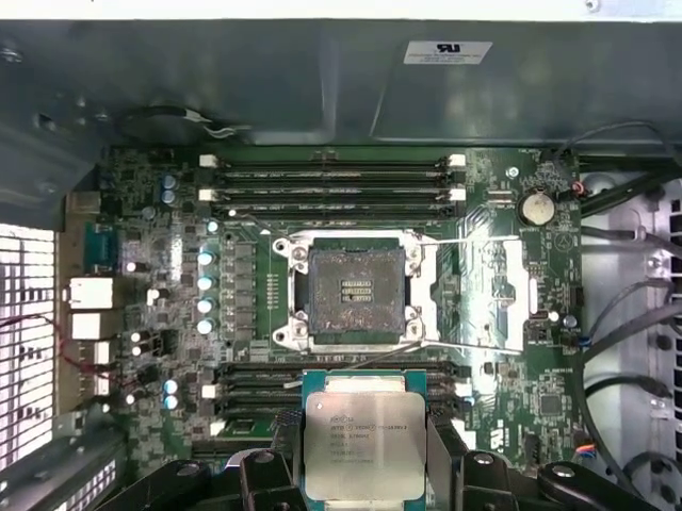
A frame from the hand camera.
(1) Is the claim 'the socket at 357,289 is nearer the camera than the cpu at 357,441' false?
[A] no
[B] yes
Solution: [B] yes
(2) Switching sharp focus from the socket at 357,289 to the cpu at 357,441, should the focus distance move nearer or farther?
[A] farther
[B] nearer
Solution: [B] nearer
